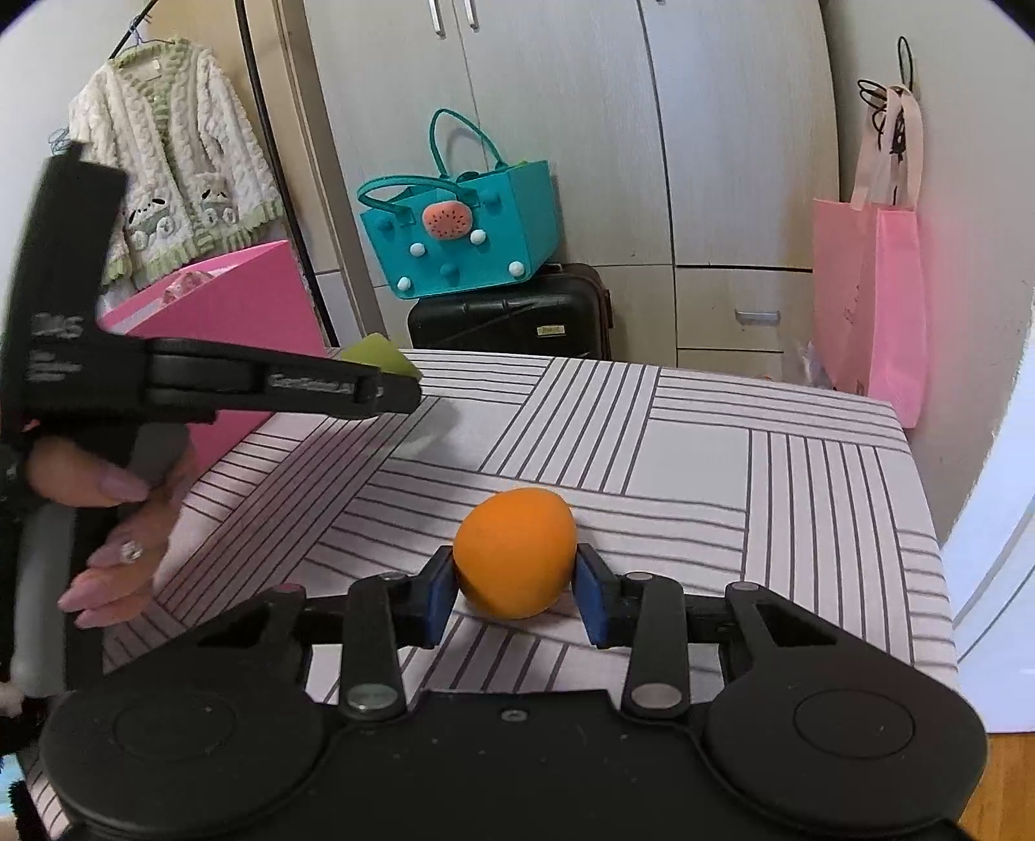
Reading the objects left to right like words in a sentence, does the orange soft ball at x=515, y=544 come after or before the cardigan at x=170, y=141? after
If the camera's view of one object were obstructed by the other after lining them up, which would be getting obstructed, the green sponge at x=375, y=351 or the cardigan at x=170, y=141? the cardigan
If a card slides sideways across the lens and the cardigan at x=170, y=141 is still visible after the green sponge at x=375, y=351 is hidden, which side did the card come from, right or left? right
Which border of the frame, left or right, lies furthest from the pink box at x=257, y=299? right
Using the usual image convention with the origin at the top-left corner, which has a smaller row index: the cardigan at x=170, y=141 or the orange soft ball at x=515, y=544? the cardigan
